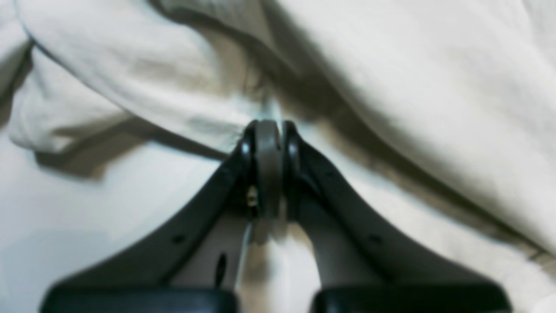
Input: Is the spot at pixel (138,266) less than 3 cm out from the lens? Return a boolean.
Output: false
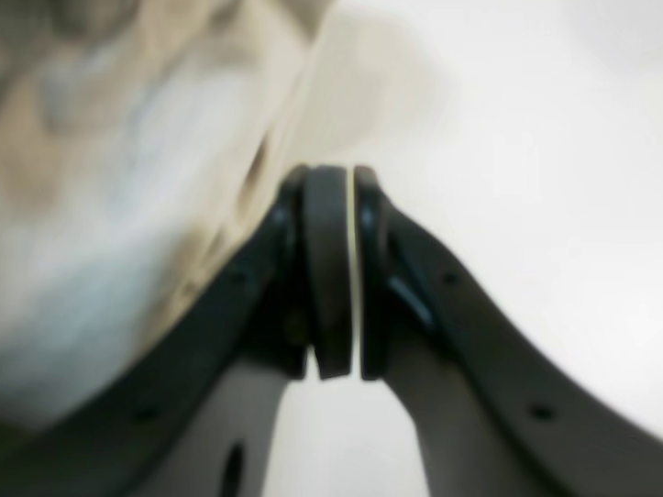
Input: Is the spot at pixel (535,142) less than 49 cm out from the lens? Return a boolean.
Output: true
